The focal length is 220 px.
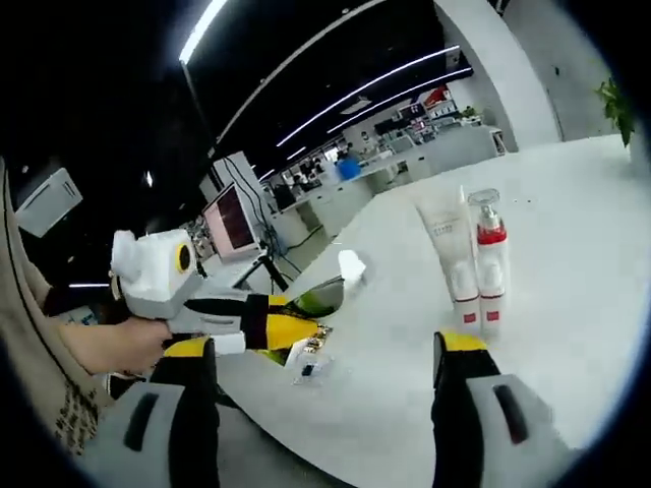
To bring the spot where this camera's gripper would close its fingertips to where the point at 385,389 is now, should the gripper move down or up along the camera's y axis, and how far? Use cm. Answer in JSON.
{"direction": "down", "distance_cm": 13.1}

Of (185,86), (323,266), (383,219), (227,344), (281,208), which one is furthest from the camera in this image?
(281,208)

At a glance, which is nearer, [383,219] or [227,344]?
[227,344]

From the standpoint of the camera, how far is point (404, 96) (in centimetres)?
414.7

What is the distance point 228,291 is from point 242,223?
18.27 inches

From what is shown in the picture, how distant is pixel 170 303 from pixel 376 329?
299 millimetres

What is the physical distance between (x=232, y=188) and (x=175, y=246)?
51.5cm

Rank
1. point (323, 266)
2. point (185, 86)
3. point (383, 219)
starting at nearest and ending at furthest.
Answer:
point (185, 86) < point (323, 266) < point (383, 219)

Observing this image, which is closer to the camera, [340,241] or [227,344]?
[227,344]

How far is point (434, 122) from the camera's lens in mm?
3784

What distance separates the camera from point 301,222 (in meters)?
3.866

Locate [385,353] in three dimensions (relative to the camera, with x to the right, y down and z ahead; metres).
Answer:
(0.088, 0.160, 0.272)

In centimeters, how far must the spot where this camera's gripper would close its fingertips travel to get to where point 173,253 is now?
14.3

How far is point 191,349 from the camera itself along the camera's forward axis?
0.079m

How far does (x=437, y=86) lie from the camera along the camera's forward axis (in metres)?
3.751

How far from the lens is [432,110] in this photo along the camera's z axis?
13.159 feet

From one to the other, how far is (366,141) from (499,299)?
18.009 ft

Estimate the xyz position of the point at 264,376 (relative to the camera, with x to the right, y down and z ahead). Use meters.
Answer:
(-0.113, 0.255, 0.339)

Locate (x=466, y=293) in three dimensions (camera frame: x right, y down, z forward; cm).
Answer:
(14.5, 5.2, 18.0)

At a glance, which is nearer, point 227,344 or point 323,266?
point 227,344

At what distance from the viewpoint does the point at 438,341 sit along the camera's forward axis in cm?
9.0

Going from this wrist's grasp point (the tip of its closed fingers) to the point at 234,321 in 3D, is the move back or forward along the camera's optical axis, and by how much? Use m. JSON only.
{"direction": "forward", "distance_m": 0.032}

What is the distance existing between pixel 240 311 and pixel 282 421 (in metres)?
0.200

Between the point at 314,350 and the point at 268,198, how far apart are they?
379.9cm

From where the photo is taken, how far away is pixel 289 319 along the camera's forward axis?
0.175 m

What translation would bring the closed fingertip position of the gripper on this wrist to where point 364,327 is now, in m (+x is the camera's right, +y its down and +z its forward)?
(0.058, 0.091, 0.216)

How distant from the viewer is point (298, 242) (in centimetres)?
382.0
